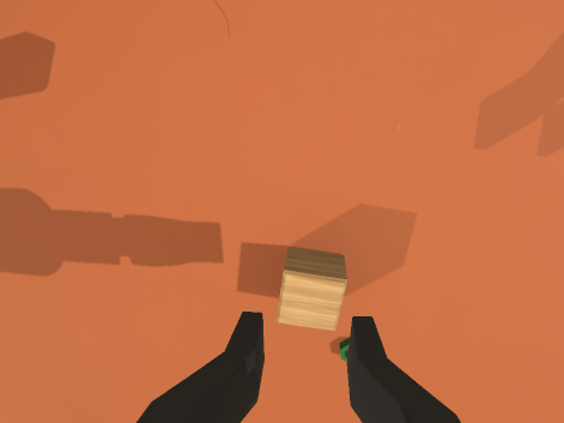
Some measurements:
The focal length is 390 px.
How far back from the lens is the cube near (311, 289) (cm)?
17.5 centimeters
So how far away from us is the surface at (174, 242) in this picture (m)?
0.207 meters
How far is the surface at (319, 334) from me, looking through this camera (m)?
0.217 meters
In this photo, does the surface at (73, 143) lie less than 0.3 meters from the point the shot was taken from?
yes
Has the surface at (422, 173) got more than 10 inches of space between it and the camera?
no
